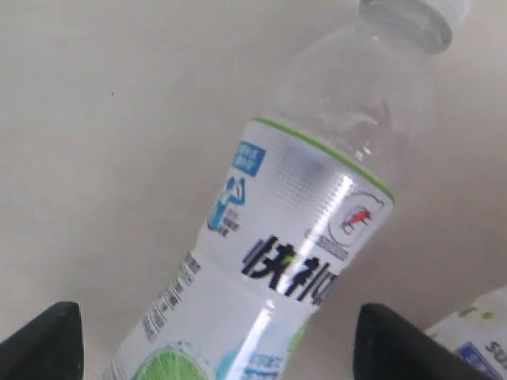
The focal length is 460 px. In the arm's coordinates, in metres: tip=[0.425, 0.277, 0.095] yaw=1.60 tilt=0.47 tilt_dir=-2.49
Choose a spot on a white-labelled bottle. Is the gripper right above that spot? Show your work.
White-labelled bottle: at (493, 340)
Spot straight below the gripper: (261, 299)
Gap right in the picture ≈ 0.081 m
Gap up in the picture ≈ -0.010 m
Picture right, in the arm's axes = (cos(yaw), sin(yaw)) = (cos(1.60), sin(1.60)) = (-0.029, 1.000)
Picture up, in the arm's axes = (-sin(yaw), cos(yaw)) = (-1.000, -0.029)
Move = gap right × picture right + gap up × picture up = 0.081 × (-0.029, 1.000) + (-0.010) × (-1.000, -0.029) = (0.008, 0.081) m
Goal = tip + move = (0.425, 0.277) + (0.008, 0.081) = (0.433, 0.358) m
Length of the move = √(0.008² + 0.081²) = 0.081 m
Lined up (within 0.02 m)? 0.081 ≥ 0.02, so no
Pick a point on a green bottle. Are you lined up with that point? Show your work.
Green bottle: at (293, 255)
Spot straight below the gripper: (261, 299)
Gap right in the picture ≈ 0.012 m
Gap up in the picture ≈ 0.017 m
Picture right, in the arm's axes = (cos(yaw), sin(yaw)) = (cos(1.60), sin(1.60)) = (-0.029, 1.000)
Picture up, in the arm's axes = (-sin(yaw), cos(yaw)) = (-1.000, -0.029)
Move = gap right × picture right + gap up × picture up = 0.012 × (-0.029, 1.000) + 0.017 × (-1.000, -0.029) = (-0.017, 0.012) m
Goal = tip + move = (0.425, 0.277) + (-0.017, 0.012) = (0.408, 0.289) m
Length of the move = √((-0.017)² + 0.012²) = 0.021 m
Lined up (within 0.02 m)? 0.021 ≥ 0.02, so no
